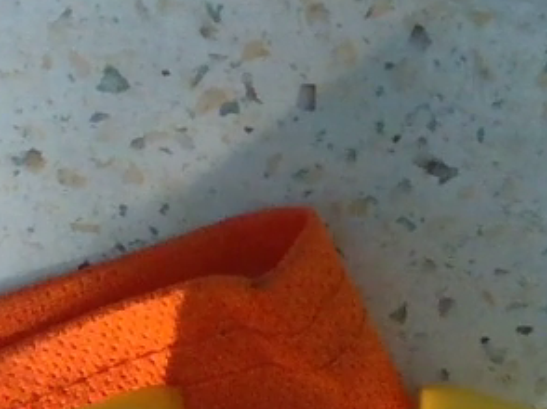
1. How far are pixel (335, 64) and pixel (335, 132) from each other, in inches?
0.3 inches.
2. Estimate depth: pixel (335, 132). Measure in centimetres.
8.8 centimetres.
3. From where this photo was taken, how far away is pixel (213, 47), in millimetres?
86 millimetres.
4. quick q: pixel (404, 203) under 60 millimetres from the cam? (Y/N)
N.
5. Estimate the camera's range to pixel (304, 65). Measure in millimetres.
87 millimetres.
